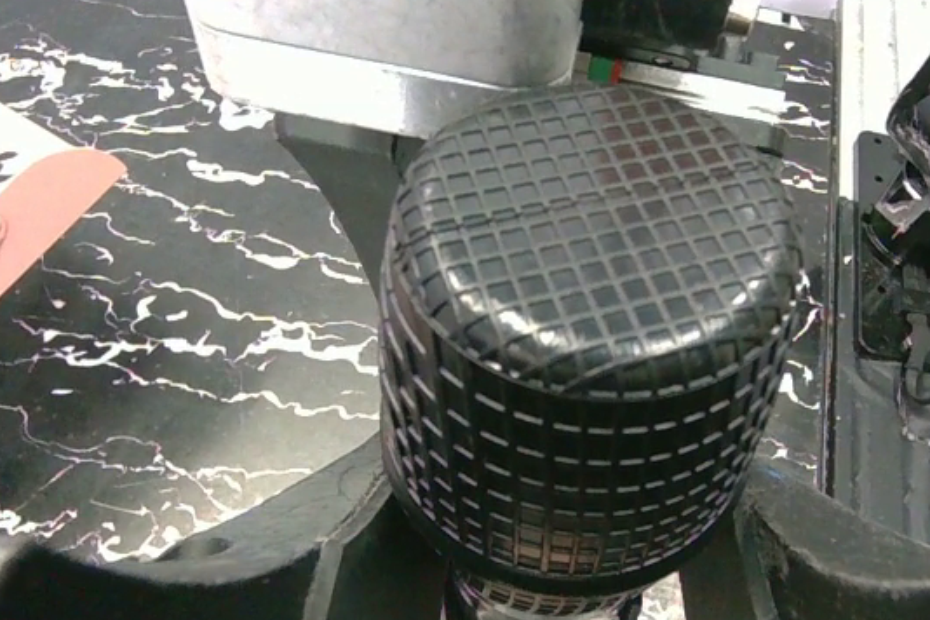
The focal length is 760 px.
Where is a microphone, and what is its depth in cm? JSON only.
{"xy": [594, 260], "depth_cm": 7.2}
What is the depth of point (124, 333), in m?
0.42
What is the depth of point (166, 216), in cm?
47.0
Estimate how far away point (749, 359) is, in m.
0.07
